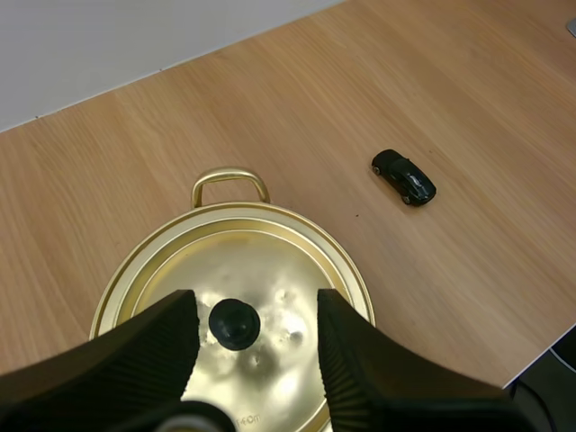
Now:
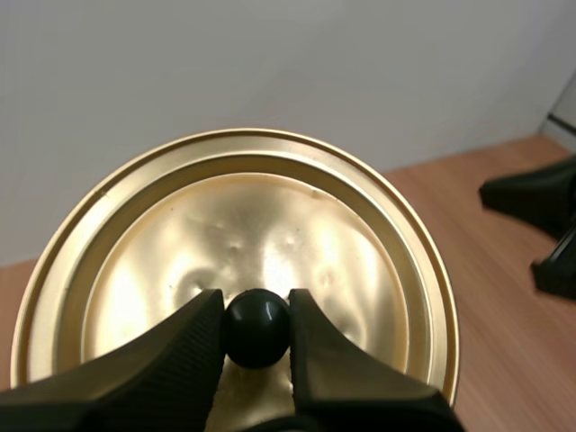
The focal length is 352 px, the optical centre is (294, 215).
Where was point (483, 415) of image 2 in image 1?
[465, 266]
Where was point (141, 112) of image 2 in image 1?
out of view
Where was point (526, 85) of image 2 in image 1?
out of view
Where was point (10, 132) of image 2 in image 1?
out of view
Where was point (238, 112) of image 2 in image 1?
out of view
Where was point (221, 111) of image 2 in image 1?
out of view
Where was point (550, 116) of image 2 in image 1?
out of view
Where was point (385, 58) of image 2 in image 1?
out of view
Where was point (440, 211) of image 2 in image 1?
[399, 42]
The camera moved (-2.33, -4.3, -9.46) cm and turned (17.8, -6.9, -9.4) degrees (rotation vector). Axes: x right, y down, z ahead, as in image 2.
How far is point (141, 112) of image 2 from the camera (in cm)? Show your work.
In image 1: out of view, so can't triangulate
Depth ≈ 37.4 cm
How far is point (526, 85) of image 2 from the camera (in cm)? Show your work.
In image 1: out of view, so can't triangulate
Depth ≈ 59.0 cm
